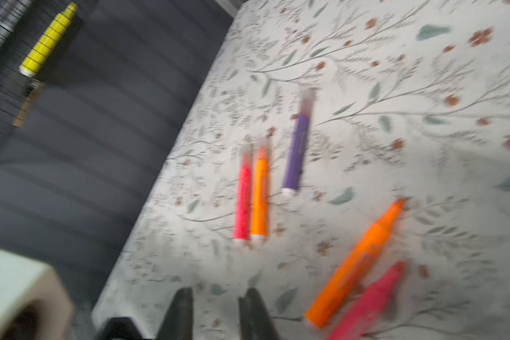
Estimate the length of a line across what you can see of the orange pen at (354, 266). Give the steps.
Physical span ≈ 11.6 cm
Edges: (310, 323), (403, 205)
Span in pixels = √((403 - 310)² + (323 - 205)²) = 150 px
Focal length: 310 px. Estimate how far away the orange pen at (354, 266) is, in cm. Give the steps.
Depth = focal length · physical span / span in pixels = 310 · 11.6 / 150 = 24.0 cm
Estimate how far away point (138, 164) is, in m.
0.665
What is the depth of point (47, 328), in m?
0.093
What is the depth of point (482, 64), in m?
0.250
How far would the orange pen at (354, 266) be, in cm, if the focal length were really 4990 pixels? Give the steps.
Depth = focal length · physical span / span in pixels = 4990 · 11.6 / 150 = 385.9 cm
